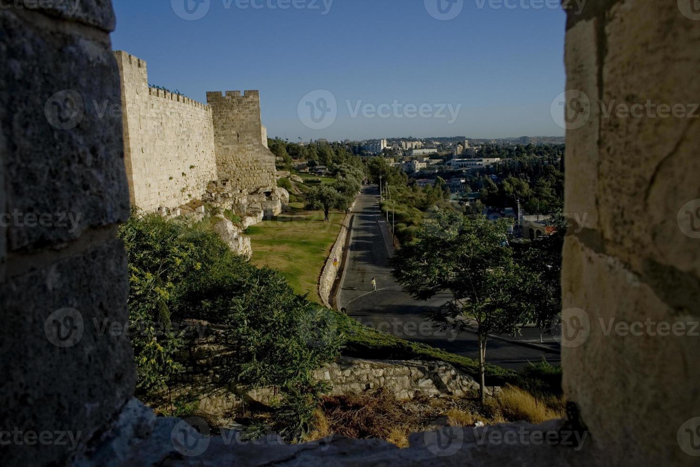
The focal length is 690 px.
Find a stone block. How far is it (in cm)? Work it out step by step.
Position in the image: (586, 130)
Opposite edges: (579, 229), (582, 21)
Size in pixels = √((582 − 579)² + (229 − 21)²) = 208 px
True size ≈ 50.0 cm
Distance from the camera = focal length × true size / size in pixels = 690 × 50.0 / 208 = 165.9 cm
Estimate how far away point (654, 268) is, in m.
1.541
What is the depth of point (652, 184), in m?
1.541
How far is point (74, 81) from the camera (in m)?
1.667
